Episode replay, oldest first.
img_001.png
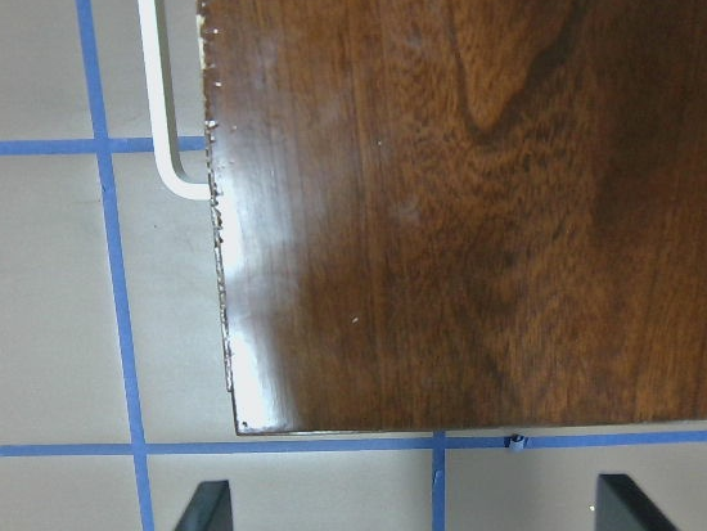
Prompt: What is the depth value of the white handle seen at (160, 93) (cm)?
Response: Around 29 centimetres

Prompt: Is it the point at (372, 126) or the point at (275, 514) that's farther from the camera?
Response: The point at (275, 514)

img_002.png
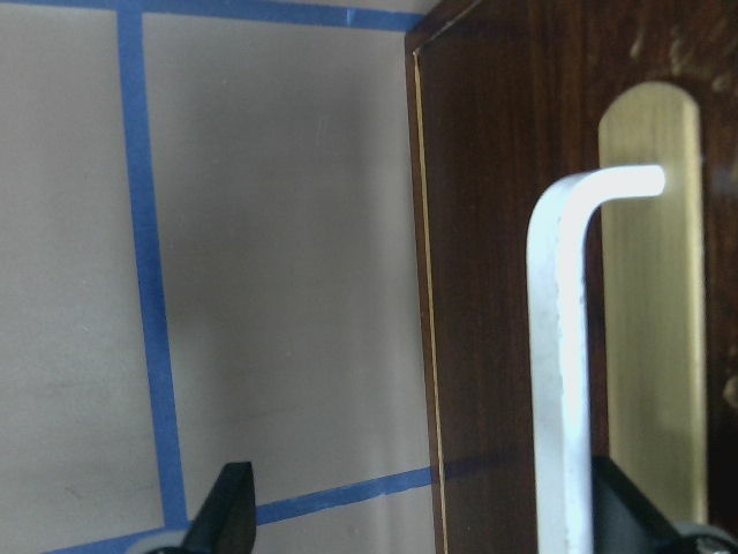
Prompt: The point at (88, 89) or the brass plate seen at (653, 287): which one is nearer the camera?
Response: The brass plate seen at (653, 287)

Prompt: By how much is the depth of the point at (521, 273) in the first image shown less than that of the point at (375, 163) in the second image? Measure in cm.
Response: 5 centimetres

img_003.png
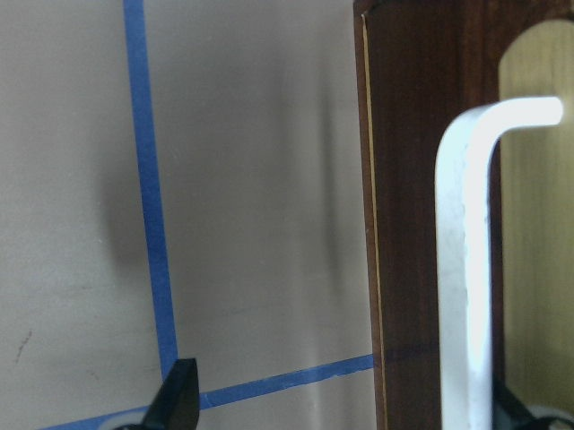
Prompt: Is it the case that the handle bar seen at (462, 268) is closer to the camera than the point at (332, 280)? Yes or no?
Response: Yes

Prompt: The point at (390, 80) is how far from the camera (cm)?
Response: Around 23 centimetres

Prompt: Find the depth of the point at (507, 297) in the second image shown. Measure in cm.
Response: Around 21 centimetres

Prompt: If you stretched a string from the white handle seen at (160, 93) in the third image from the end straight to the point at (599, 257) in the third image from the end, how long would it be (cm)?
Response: Around 21 centimetres

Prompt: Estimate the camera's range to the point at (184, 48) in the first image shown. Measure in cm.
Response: Around 41 centimetres

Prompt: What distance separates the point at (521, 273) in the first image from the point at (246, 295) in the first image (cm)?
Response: Around 10 centimetres

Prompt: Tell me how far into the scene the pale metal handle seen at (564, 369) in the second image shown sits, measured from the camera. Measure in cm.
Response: Around 13 centimetres

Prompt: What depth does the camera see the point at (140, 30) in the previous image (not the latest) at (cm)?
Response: Around 23 centimetres

